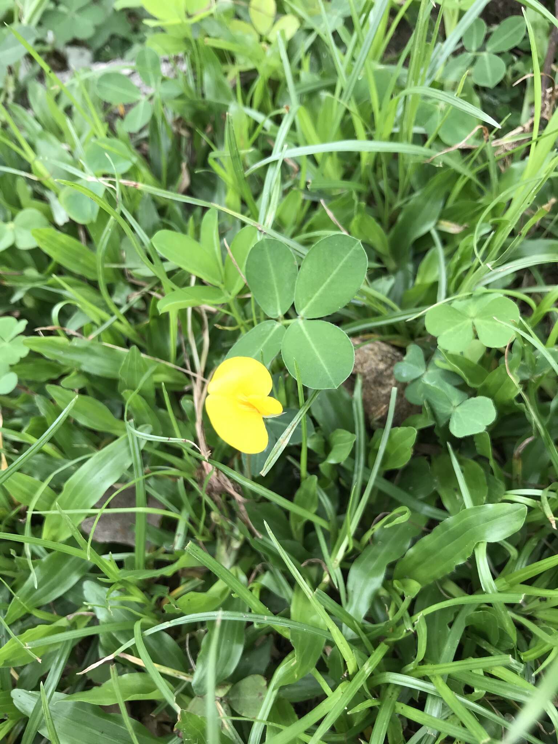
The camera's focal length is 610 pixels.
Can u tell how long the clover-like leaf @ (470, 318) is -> 20 mm.
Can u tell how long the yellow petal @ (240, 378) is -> 11 mm.
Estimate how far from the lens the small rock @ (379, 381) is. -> 146 mm.
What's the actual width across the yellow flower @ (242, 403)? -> 13 mm.
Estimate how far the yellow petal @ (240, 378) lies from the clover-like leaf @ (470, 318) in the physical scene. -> 55 mm.
